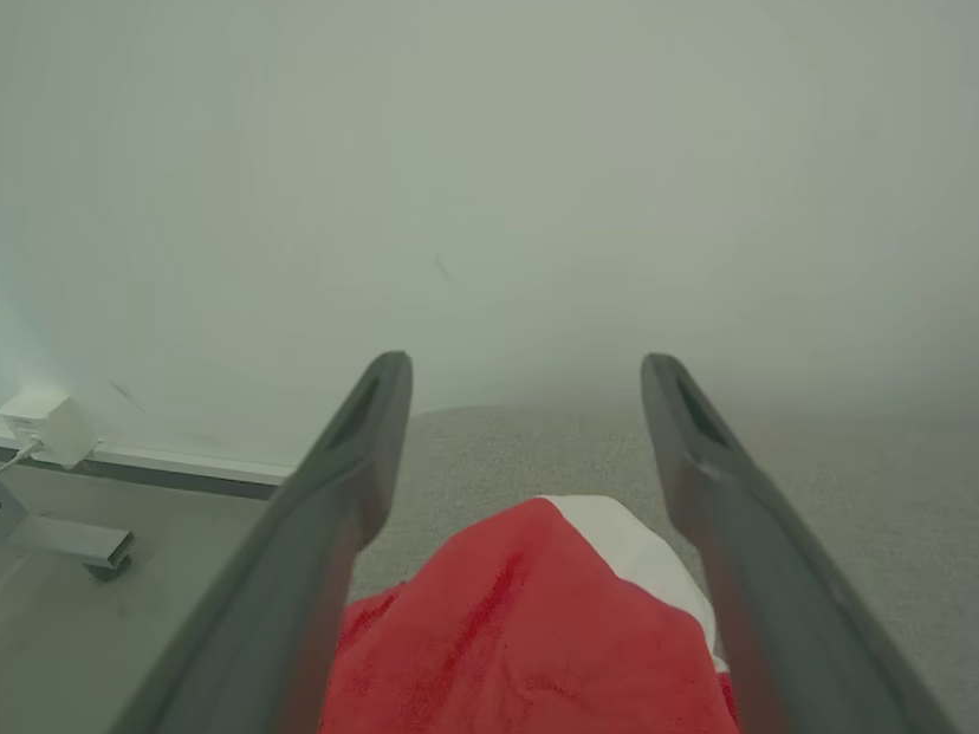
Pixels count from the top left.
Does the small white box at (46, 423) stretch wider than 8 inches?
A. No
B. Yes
A
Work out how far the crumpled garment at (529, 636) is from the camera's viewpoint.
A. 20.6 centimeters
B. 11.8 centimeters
A
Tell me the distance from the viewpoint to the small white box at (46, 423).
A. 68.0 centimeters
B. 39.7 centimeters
A
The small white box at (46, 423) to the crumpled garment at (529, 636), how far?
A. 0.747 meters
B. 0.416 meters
A
